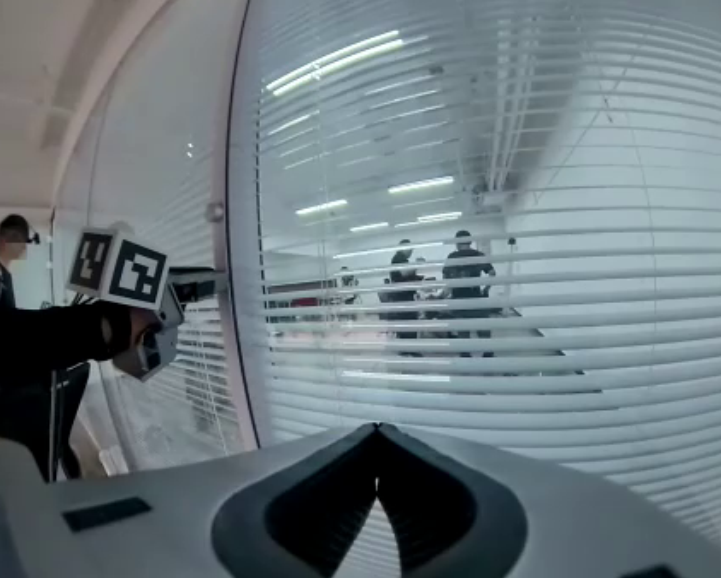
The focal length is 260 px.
1. If you measured straight from pixel (x=525, y=346) to pixel (x=571, y=243) with a ruler, what would you get?
4.4 in.
2. How far apart, point to point, are pixel (x=262, y=269) and pixel (x=554, y=120)?
16.1 in.
3. Identify the one closer to the camera: pixel (x=554, y=120) or pixel (x=325, y=332).
Pixel (x=554, y=120).
